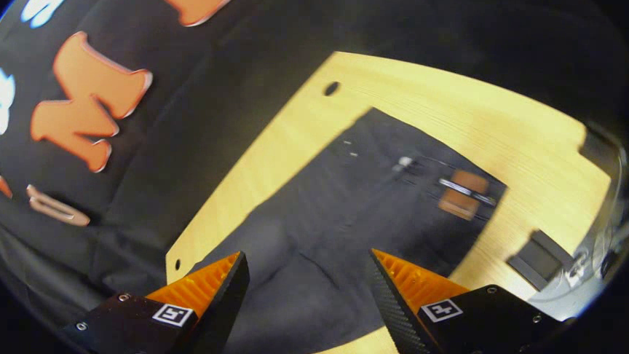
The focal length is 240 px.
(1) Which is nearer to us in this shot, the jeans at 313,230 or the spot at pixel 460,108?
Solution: the spot at pixel 460,108
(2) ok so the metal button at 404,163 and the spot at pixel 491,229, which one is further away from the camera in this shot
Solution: the metal button at 404,163
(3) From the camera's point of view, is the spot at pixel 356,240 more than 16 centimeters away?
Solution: yes
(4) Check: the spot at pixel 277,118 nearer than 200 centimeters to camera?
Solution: yes
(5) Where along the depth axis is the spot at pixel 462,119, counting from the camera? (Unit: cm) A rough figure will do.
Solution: about 30 centimeters
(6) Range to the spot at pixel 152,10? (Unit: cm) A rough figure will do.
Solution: about 31 centimeters
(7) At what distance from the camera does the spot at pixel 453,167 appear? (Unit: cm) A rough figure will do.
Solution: about 28 centimeters
